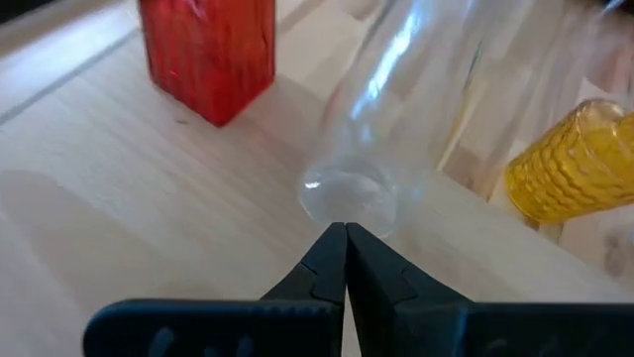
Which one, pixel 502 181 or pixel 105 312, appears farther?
pixel 502 181

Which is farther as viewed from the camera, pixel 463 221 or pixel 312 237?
pixel 463 221

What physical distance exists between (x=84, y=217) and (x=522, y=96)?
37.1 centimetres

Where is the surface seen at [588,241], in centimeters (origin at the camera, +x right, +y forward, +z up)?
(21.9, 25.7, -4.9)

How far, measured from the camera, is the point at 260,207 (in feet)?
0.53

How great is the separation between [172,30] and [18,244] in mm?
112

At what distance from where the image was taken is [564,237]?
9.97 inches

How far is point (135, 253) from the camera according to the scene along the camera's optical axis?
0.14 m

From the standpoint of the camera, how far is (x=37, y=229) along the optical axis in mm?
136

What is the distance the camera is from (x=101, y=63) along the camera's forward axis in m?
0.18

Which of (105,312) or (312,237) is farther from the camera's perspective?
(312,237)

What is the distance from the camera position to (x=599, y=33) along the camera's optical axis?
40.6cm

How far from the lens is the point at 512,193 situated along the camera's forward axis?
25.8cm

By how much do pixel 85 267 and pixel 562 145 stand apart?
0.921 ft

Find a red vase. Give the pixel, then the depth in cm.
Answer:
[209,48], 14.2 cm

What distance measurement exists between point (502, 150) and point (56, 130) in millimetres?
317

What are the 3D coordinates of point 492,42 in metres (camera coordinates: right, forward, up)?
(0.191, 0.349, 0.153)

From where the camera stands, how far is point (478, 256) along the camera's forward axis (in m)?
0.18
